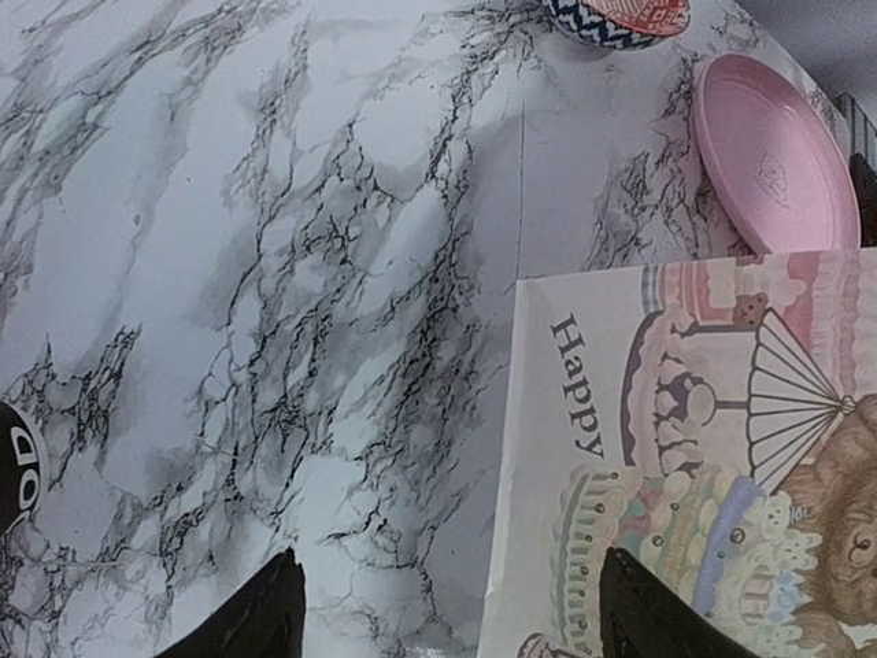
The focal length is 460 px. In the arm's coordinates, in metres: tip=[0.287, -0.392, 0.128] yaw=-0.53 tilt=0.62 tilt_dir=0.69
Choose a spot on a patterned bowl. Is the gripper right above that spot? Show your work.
Patterned bowl: pixel (610, 23)
Spot straight below the gripper: (393, 489)
Error right in the picture ≈ 0.112 m
Error up in the picture ≈ 0.243 m
Picture right, in the arm's axes = (cos(yaw), sin(yaw)) = (cos(-0.53), sin(-0.53)) = (0.863, -0.506)
Picture up, in the arm's axes = (-sin(yaw), cos(yaw)) = (0.506, 0.863)
Move = error right × picture right + error up × picture up = 0.112 × (0.863, -0.506) + 0.243 × (0.506, 0.863) = (0.220, 0.153) m
New position = tip + move = (0.287, -0.392) + (0.220, 0.153) = (0.507, -0.239) m
Distance to move = √(0.220² + 0.153²) = 0.268 m
Lined up (within 0.02 m)? 0.268 ≥ 0.02, so no
